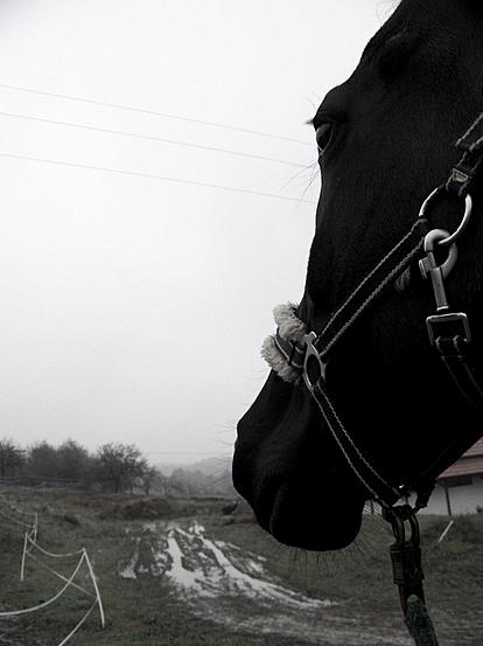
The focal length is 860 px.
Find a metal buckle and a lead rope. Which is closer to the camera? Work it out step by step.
Metal buckle: pixel (448, 326), depth ≈ 82.7 cm
Lead rope: pixel (410, 574), depth ≈ 101.4 cm
Compare the depths: 82.7 < 101.4
Closer: metal buckle
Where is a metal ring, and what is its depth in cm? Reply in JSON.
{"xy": [462, 221], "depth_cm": 82.1}
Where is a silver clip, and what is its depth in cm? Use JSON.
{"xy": [436, 268], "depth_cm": 83.3}
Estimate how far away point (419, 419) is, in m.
0.922
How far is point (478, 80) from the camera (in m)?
0.864
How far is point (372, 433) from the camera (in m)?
0.963
